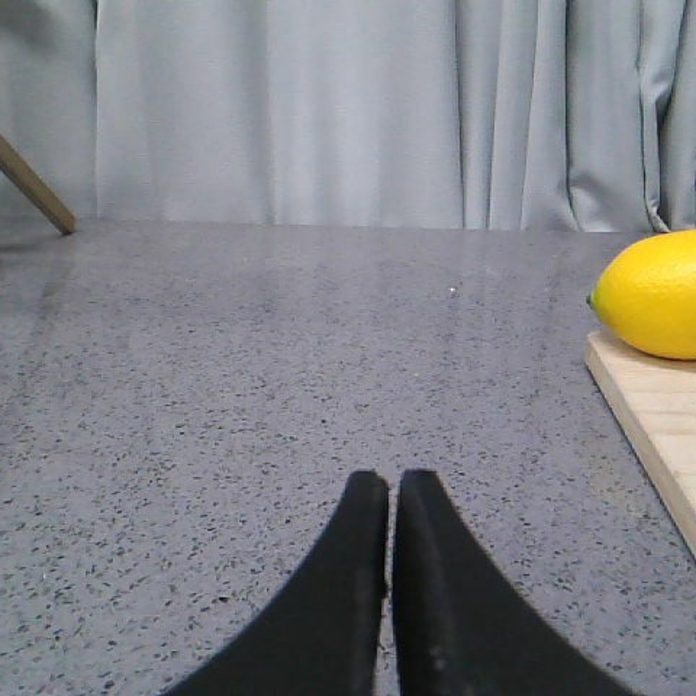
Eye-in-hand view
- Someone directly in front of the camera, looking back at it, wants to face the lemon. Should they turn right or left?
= left
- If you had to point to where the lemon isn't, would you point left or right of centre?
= left
